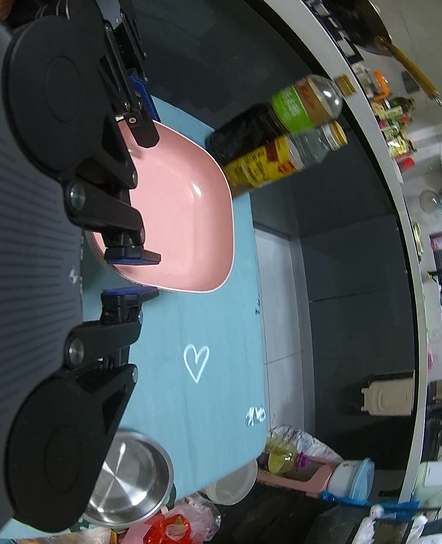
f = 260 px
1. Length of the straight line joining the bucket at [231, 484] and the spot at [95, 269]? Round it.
About 92 centimeters
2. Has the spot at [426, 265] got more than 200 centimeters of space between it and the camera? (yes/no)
No
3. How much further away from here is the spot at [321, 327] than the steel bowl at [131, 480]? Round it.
About 116 centimeters
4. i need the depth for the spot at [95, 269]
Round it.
About 24 centimeters
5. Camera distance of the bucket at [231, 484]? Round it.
About 73 centimeters
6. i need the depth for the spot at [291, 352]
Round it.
About 140 centimeters
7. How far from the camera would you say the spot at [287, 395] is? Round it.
About 132 centimeters
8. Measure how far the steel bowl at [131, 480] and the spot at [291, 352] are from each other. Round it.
About 131 centimeters
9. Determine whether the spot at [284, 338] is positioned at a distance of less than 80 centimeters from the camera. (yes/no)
No
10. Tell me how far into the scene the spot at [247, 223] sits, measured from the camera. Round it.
About 44 centimeters
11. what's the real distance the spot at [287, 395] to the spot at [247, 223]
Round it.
About 120 centimeters
